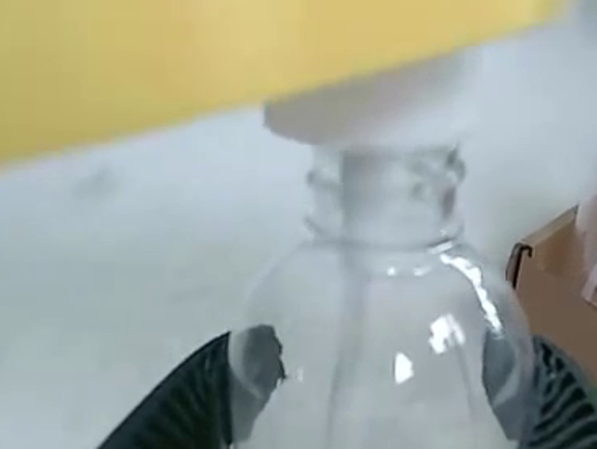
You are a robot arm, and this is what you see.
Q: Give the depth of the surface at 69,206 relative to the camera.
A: 14.4 inches
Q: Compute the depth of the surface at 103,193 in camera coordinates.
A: 14.7 inches
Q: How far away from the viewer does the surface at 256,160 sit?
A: 15.3 inches
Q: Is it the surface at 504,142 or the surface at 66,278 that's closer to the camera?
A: the surface at 66,278
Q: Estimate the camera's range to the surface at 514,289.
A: 9.3 inches
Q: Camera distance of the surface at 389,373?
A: 4.3 inches
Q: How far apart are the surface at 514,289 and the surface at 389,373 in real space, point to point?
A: 5.5 inches
